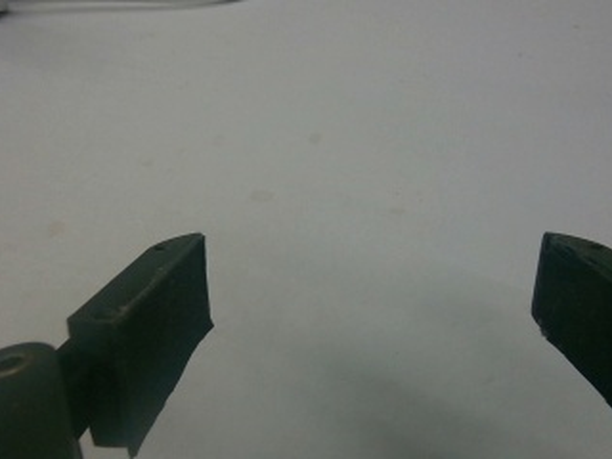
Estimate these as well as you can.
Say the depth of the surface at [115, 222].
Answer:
It's about 18.1 centimetres away.
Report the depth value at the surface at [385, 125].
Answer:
About 20.5 centimetres.
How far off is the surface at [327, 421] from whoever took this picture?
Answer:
12.4 centimetres or so.
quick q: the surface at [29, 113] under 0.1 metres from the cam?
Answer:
no
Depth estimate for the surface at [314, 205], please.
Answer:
Looks like 17.7 centimetres.
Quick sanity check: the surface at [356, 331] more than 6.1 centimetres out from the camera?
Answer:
yes
